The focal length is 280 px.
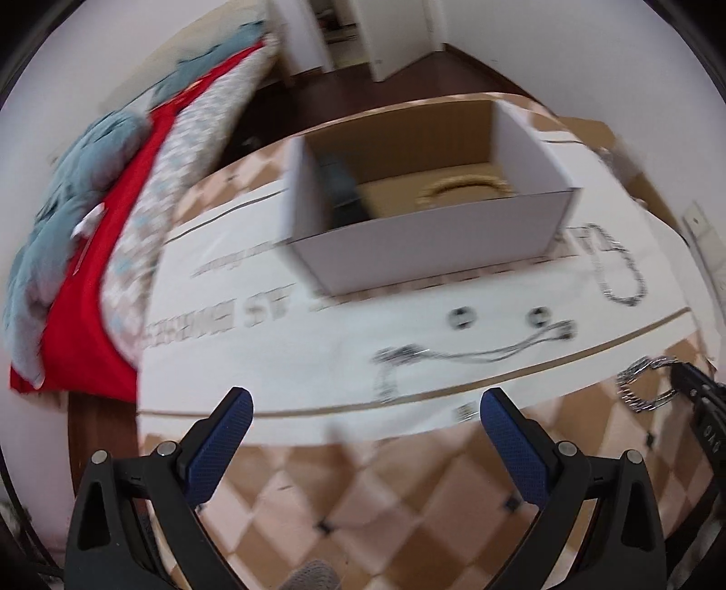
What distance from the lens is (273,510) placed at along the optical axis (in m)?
0.152

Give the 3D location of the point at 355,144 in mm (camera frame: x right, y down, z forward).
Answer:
(-8, -141, 210)

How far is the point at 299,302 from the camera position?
215 millimetres

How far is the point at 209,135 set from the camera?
0.496 meters

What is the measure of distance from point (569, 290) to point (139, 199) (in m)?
0.640

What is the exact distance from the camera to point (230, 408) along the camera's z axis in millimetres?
89

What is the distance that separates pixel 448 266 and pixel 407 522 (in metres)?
0.173

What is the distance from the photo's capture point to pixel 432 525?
0.130 meters

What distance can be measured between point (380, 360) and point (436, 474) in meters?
0.083

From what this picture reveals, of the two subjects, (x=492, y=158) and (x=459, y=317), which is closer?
(x=459, y=317)

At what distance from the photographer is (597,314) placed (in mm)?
153

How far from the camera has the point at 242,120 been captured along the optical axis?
1.459 m

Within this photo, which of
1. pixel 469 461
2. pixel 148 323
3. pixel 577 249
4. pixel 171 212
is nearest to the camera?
pixel 469 461

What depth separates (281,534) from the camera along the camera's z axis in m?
0.144

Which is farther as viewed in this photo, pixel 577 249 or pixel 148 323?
pixel 148 323

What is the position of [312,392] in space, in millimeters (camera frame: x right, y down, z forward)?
(-36, 58, 183)

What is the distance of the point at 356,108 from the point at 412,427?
4.833ft

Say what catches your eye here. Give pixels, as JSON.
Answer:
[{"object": "bed", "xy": [113, 242]}, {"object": "beaded bracelet", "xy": [463, 189]}]
